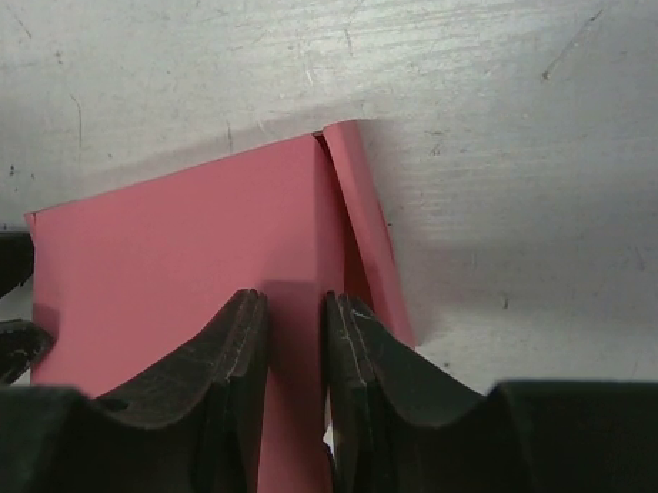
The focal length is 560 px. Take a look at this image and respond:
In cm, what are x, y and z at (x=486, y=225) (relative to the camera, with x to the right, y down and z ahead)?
(4.7, -0.7, 17.2)

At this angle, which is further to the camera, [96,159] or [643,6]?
[96,159]

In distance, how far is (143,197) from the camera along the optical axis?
17.9 cm

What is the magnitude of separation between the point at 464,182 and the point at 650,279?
5.7cm

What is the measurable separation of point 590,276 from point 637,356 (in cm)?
2.7

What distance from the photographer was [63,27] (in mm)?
203

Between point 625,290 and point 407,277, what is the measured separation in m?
0.063

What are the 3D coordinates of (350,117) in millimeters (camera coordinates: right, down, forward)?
(7, -41, 176)

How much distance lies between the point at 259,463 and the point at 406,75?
4.53 inches

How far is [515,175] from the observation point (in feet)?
0.540

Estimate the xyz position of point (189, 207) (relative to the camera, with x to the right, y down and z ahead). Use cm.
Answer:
(-4.3, -1.2, 16.9)

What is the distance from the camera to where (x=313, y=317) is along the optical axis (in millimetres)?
142

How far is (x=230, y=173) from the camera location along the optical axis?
164mm

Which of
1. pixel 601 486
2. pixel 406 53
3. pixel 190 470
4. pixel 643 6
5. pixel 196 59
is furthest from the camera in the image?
pixel 196 59

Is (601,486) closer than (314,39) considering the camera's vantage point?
Yes

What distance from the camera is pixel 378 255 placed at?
0.166 metres

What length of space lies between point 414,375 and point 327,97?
11.2 cm

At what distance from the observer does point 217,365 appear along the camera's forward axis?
9.1cm

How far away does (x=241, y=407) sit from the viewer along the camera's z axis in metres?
0.097

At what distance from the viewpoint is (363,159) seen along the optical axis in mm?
174

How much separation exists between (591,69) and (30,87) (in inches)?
7.98

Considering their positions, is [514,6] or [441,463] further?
[514,6]

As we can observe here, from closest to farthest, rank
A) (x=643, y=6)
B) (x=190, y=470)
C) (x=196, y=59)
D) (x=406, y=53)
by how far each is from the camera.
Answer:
(x=190, y=470) → (x=643, y=6) → (x=406, y=53) → (x=196, y=59)
